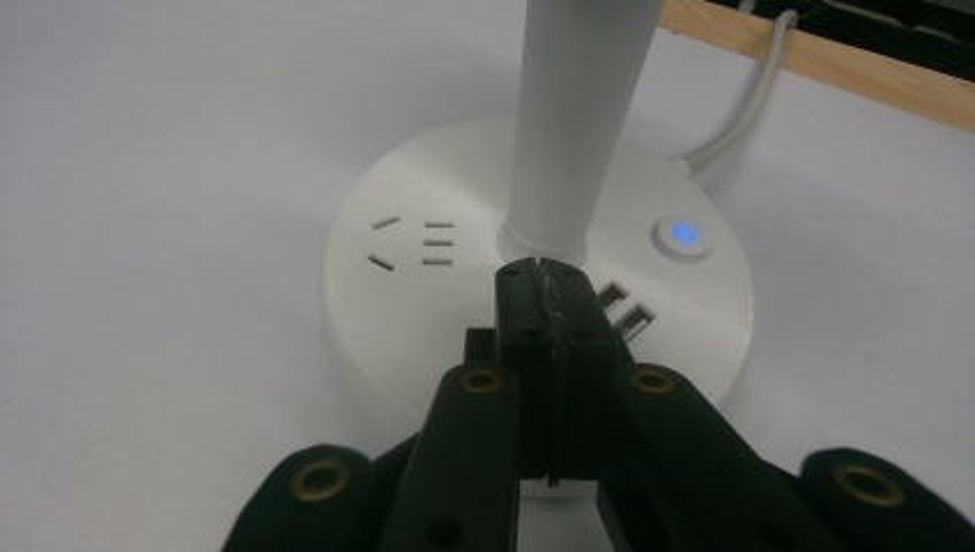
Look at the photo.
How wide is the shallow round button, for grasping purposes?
0.6 inches
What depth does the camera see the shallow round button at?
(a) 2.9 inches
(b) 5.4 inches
b
